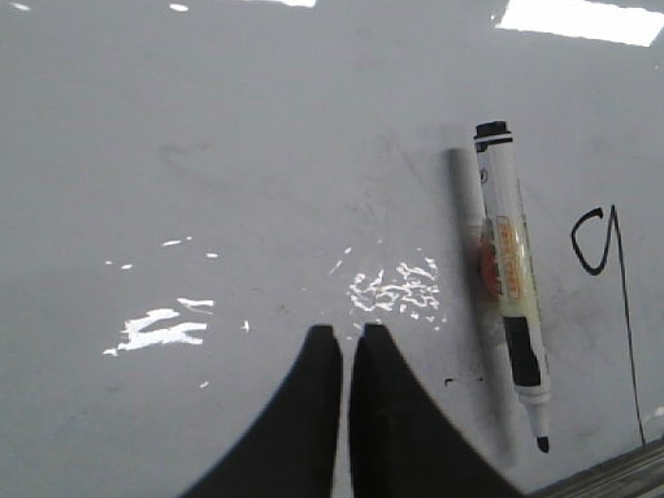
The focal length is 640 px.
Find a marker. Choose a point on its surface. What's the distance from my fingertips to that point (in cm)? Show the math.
Where the fingertips would meet: pixel (349, 370), depth ~ 11.6 cm
Marker: pixel (494, 139), depth ~ 26.8 cm
Ahead = object depth - fingertip depth = 26.8 - 11.6 = 15.2 cm
Right of the fingertips ~ 6.0 cm
Down from the fingertips ~ -5.3 cm
Total distance = sqrt(ahead**2 + right**2 + down**2) = sqrt(15.2**2 + 6.0**2 + (-5.3)**2) = 17.2 cm
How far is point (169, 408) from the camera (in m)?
0.20
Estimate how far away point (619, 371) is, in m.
0.33
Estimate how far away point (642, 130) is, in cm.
36.5
